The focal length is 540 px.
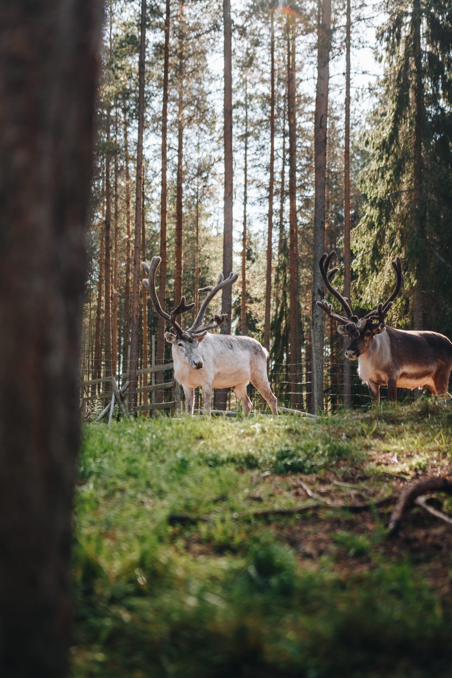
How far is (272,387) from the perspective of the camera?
21.2 metres

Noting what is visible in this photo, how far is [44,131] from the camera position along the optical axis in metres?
1.69

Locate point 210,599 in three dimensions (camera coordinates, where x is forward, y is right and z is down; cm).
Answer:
(212, -6, 102)

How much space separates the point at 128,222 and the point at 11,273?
2563 cm

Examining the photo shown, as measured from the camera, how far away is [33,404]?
167cm

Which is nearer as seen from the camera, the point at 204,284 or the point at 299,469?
the point at 299,469

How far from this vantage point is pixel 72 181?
5.81ft

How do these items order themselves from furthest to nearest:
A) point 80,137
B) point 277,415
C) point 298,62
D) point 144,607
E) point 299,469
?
point 298,62, point 277,415, point 299,469, point 144,607, point 80,137

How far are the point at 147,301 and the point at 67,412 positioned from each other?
28.1 m

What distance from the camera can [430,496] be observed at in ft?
11.4

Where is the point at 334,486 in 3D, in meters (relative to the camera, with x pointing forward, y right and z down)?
(3.96, 0.79, 1.07)

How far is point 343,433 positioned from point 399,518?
294 centimetres

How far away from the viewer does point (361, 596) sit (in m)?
2.15

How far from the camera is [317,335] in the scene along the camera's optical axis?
45.9 feet

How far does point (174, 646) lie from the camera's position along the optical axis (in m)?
1.97

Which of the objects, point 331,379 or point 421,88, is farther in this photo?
point 331,379

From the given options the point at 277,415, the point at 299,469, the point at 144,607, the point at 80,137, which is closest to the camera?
the point at 80,137

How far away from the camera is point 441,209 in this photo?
15.4 meters

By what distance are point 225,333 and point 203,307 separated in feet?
17.0

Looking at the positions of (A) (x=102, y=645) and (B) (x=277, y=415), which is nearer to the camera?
(A) (x=102, y=645)

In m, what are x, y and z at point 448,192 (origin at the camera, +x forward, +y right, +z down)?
(15.45, 6.32, -4.17)

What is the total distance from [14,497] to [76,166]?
1066 mm

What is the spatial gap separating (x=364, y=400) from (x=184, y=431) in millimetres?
14209
